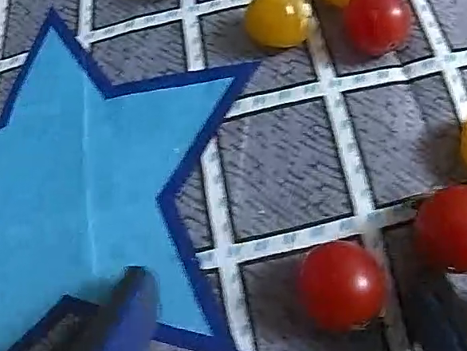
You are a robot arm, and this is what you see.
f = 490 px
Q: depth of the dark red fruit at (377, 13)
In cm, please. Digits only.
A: 14.2
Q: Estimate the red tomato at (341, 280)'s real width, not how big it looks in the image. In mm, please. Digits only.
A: 20
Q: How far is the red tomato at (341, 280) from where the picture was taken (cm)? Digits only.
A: 10.9
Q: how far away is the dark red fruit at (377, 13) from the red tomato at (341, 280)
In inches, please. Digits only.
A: 3.1
